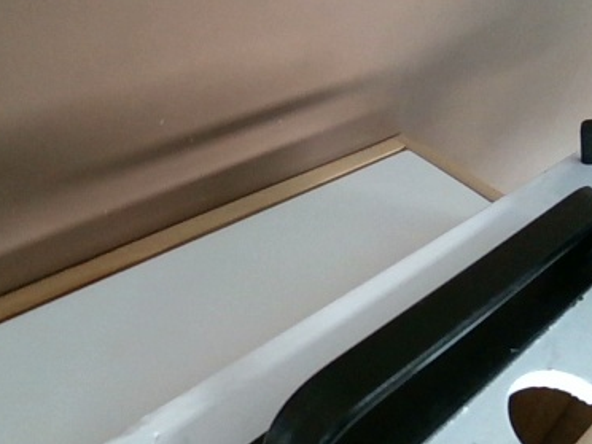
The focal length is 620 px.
point <234, 174> depth from viewpoint:
0.325 m.
sensor-to-point <447, 323> distance:
0.191 m.
lens-to-point <137, 395> distance:
0.242 m.
point <443, 194> camera distance:
0.370 m.
point <455, 247> camera distance:
0.241 m.
point <400, 366> camera depth:
0.176 m.
